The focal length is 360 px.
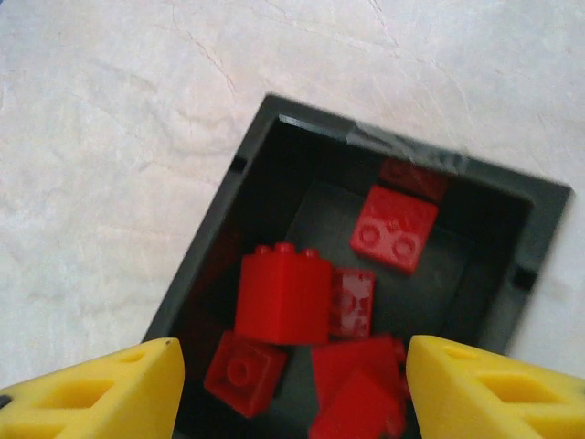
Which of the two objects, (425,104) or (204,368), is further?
(425,104)

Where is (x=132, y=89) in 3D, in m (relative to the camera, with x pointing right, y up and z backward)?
(-0.123, 0.104, -0.282)

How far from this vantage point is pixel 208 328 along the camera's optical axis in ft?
0.573

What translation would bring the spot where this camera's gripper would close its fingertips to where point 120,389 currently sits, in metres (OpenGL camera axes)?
(-0.032, 0.004, 0.027)

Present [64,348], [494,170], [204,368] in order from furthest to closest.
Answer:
1. [64,348]
2. [204,368]
3. [494,170]

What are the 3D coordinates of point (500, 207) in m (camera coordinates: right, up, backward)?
(0.078, 0.005, -0.130)

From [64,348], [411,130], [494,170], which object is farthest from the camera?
[64,348]

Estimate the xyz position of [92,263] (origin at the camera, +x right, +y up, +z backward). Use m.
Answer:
(-0.141, -0.031, -0.257)

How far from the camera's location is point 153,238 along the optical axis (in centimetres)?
24.8

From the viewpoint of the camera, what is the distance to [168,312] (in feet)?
0.479

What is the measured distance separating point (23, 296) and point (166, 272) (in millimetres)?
124

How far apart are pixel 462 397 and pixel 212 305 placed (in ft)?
0.408

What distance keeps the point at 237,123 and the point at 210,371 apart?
0.158m

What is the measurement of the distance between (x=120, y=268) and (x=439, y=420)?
230mm

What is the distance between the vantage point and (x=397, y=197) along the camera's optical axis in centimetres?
16.6

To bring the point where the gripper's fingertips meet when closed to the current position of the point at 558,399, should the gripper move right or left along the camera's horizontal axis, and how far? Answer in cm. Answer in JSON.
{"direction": "right", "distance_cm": 4.5}

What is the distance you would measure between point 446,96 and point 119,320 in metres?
0.254

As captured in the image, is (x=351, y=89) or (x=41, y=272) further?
(x=41, y=272)

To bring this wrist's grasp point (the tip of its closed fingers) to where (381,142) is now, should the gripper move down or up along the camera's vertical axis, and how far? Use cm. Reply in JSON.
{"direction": "up", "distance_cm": 6.5}

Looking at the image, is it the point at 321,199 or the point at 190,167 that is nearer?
the point at 321,199

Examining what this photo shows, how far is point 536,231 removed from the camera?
0.116m

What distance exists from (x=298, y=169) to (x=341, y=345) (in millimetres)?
92

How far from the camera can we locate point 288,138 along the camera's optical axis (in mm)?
163

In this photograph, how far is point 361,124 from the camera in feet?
0.460

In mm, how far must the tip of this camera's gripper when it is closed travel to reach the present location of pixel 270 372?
104

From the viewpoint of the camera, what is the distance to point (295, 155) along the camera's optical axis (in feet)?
0.588

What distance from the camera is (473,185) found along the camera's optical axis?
0.415ft
